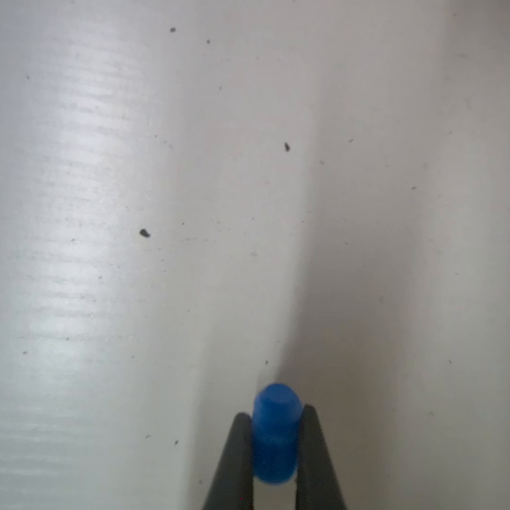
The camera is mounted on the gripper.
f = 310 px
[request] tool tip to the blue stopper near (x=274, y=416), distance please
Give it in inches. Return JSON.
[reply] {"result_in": 0.4}
